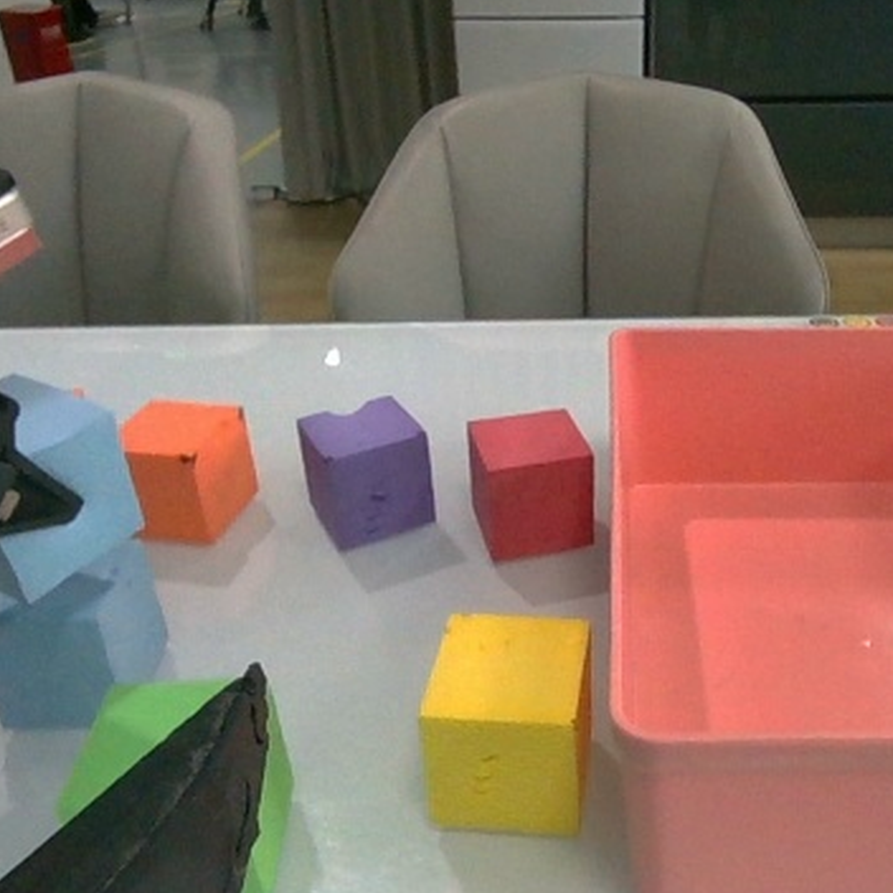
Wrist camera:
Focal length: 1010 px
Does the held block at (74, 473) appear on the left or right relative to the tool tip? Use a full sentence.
To center on the held block at (74, 473), the arm must translate left.
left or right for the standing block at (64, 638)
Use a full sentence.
Relative to the end effector, the standing block at (64, 638) falls on the left.
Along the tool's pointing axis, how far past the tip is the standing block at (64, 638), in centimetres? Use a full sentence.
To be level with the standing block at (64, 638), the gripper must still advance 26.1 centimetres.
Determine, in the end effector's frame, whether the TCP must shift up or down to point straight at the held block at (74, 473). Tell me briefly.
Move down.
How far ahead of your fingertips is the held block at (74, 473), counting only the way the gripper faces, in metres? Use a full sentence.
To be level with the held block at (74, 473), the gripper must still advance 0.279 metres.
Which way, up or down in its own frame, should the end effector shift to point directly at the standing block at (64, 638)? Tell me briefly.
It's down.
